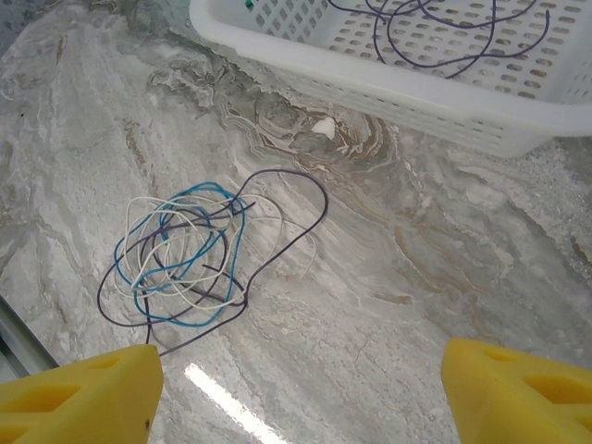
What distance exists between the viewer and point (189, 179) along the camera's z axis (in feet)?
1.082

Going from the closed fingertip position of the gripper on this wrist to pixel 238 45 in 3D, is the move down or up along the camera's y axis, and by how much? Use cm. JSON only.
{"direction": "up", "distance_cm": 14.1}

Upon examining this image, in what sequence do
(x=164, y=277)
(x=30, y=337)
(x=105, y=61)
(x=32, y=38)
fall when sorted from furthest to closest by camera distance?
(x=32, y=38) > (x=105, y=61) > (x=30, y=337) > (x=164, y=277)

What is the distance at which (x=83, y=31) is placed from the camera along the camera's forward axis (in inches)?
18.51

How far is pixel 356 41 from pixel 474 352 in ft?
0.975

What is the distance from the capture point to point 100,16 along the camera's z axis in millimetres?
469

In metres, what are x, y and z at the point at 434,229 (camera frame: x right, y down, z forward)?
(0.093, 0.005, 0.246)

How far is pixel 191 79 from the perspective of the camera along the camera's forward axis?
37.3cm

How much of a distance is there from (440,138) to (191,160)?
8.55 inches

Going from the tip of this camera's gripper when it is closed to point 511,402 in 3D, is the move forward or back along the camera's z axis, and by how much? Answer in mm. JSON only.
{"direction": "back", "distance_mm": 28}

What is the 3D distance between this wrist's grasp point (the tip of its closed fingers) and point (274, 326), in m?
0.172

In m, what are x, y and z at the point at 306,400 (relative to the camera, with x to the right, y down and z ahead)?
(0.006, 0.117, 0.236)

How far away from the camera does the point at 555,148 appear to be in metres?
0.237

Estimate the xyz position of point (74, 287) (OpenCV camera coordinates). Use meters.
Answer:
(-0.207, 0.060, 0.332)

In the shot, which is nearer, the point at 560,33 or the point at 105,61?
the point at 560,33

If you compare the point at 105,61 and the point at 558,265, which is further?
the point at 105,61

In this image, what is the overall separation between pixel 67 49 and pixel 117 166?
0.764ft

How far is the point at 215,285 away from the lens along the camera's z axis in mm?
286

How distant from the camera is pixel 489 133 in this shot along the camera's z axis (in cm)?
20.3

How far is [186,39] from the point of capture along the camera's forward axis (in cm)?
39.7

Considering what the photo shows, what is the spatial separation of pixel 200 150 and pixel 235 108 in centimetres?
5.1

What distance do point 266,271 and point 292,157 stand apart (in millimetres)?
97

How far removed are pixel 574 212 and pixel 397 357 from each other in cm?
14.2

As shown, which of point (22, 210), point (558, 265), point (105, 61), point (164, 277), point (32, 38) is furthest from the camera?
point (32, 38)

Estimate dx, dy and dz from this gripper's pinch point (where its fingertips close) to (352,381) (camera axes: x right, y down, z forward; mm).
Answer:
(35, 67, 138)

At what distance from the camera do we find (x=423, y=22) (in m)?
0.294

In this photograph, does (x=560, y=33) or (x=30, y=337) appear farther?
(x=30, y=337)
